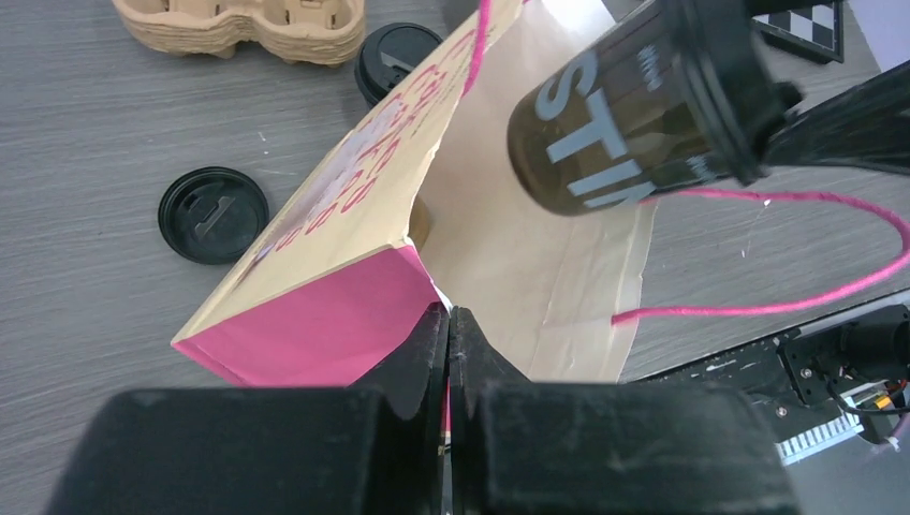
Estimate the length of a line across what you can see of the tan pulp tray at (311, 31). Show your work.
Actual size ≈ 20.2 cm
Edges: (131, 32), (364, 32)
Size in pixels = 364 − 131 = 233 px
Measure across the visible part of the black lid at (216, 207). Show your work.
Actual size ≈ 9.0 cm
Edges: (178, 254), (243, 175)
Size in pixels = √((243 − 178)² + (254 − 175)²) = 102 px
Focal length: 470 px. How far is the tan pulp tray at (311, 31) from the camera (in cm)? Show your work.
Distance = focal length × actual size / size in pixels = 470 × 20.2 / 233 = 40.7 cm
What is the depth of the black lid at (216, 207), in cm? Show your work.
Distance = focal length × actual size / size in pixels = 470 × 9.0 / 102 = 41.5 cm
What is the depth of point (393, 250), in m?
0.14
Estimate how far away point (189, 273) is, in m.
0.42
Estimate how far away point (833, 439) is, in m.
0.51
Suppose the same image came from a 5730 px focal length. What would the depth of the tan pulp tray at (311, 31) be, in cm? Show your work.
Distance = focal length × actual size / size in pixels = 5730 × 20.2 / 233 = 496.8 cm
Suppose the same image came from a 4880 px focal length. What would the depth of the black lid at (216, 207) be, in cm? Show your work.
Distance = focal length × actual size / size in pixels = 4880 × 9.0 / 102 = 430.6 cm
